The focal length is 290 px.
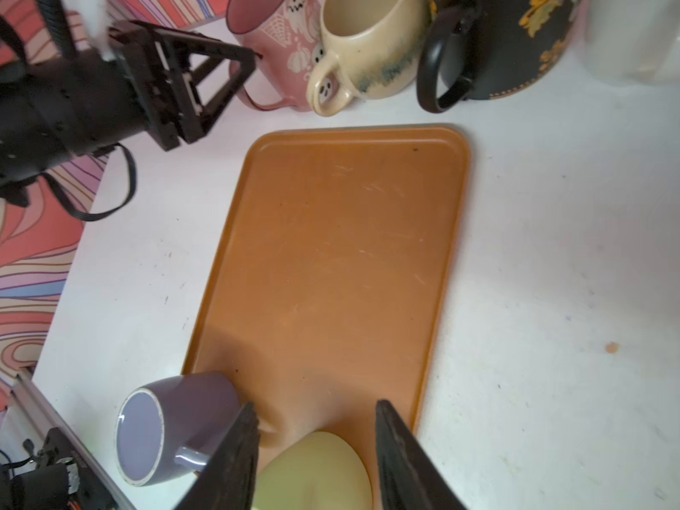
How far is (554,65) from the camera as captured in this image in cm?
26.1

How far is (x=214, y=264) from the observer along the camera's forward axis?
351 millimetres

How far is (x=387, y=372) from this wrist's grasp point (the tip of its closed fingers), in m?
0.173

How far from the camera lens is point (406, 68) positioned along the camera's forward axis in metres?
0.269

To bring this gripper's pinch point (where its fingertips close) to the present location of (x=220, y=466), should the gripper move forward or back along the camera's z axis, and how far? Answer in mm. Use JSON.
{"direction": "back", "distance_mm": 29}

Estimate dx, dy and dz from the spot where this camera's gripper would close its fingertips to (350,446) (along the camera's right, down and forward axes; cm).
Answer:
(1.9, 10.7, 15.8)

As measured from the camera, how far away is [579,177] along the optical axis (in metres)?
0.237

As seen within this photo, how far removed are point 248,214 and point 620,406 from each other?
363 millimetres

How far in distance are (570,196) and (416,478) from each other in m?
0.249

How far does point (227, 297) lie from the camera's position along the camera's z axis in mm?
342

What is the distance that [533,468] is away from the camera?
0.685ft

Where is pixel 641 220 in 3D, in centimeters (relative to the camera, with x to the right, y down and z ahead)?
(20.4, -2.2, 21.8)

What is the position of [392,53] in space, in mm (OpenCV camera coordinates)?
(44, -163, 252)

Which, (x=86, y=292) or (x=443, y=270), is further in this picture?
(x=86, y=292)

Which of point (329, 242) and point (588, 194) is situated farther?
point (329, 242)

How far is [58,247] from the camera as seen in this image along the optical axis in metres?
0.542

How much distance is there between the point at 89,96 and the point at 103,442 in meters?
0.442

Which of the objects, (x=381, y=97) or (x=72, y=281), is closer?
(x=381, y=97)

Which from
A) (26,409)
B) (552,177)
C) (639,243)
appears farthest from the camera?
(26,409)

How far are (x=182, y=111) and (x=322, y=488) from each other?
10.74 inches

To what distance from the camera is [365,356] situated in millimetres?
264

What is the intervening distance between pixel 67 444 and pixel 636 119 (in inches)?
29.56

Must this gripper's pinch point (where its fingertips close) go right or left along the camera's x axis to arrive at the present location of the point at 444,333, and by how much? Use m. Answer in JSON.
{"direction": "right", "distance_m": 0.096}

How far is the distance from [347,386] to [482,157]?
227 millimetres

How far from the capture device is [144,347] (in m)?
0.386

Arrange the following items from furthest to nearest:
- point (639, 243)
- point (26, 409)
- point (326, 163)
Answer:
point (26, 409), point (326, 163), point (639, 243)

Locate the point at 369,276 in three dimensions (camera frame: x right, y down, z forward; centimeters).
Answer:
(2.6, 2.0, 27.9)
